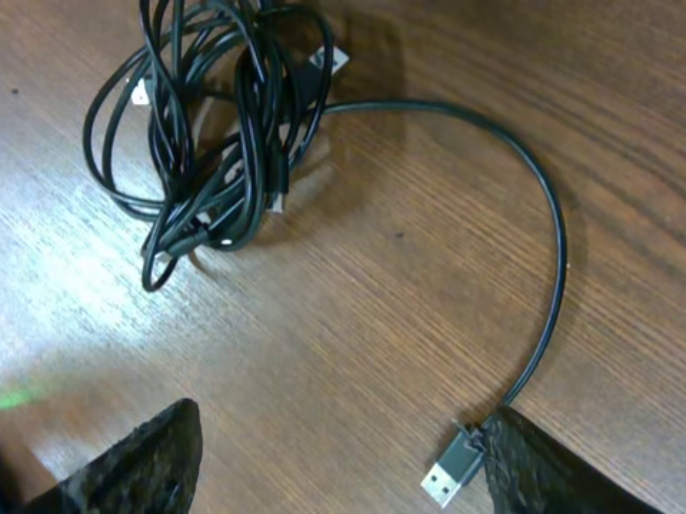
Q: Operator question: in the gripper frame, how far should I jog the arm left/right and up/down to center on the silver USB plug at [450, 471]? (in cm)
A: 4.1 cm right, 8.3 cm down.
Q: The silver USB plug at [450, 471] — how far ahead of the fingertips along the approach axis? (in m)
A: Approx. 0.059 m.
